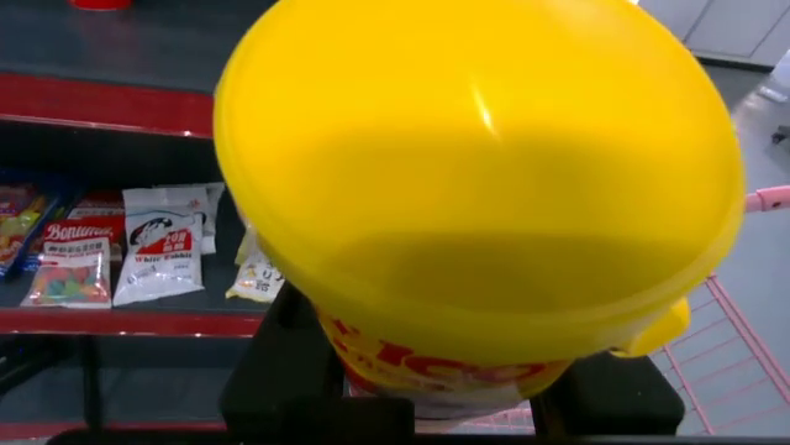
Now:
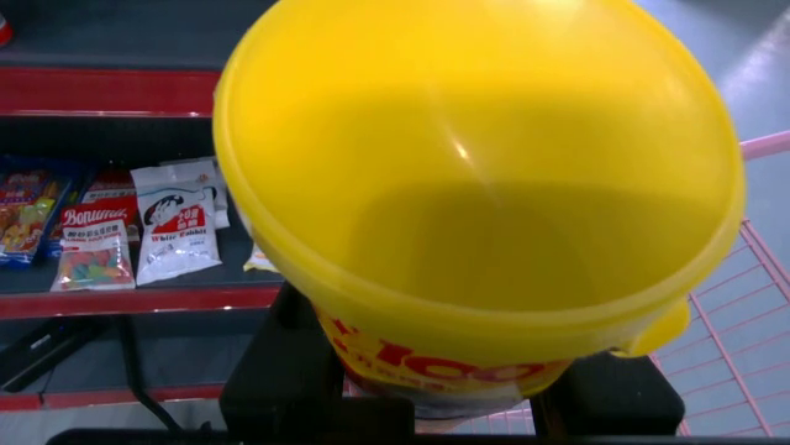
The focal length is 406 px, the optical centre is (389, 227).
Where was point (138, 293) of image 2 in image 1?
[113, 314]
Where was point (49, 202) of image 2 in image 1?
[34, 215]
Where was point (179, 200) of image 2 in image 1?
[168, 223]
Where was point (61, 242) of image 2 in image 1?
[39, 257]
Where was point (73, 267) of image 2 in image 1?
[48, 282]
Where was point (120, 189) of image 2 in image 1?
[109, 208]
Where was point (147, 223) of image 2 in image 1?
[132, 243]
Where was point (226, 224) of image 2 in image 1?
[212, 250]
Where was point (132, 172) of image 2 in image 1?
[124, 192]
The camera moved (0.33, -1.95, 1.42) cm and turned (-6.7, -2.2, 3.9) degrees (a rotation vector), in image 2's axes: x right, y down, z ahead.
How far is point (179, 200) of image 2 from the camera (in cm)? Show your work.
In image 1: (168, 223)
Lens distortion: small
With the camera's turn undone = (168, 223) rotated by (6.7, 2.2, -3.9) degrees = (185, 190)
Shift in y = 190 - 200 = -10 px
Pixels from centre = 190 - 227 = -37 px
Depth = (focal length * move down - pixels from centre * move ahead) / shift = (406 * (-1.95) - (-37) * 1.42) / (-10) = (-791.7 - (-52.54)) / (-10) = -739.16 / (-10) = 73.9 cm
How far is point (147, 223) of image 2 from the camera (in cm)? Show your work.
In image 1: (132, 243)
Lens distortion: small
With the camera's turn undone = (132, 243) rotated by (6.7, 2.2, -3.9) degrees = (153, 212)
Shift in y = 212 - 223 = -11 px
Pixels from centre = 212 - 227 = -15 px
Depth = (focal length * move down - pixels from centre * move ahead) / shift = (406 * (-1.95) - (-15) * 1.42) / (-11) = (-791.7 - (-21.3)) / (-11) = -770.4 / (-11) = 70.0 cm
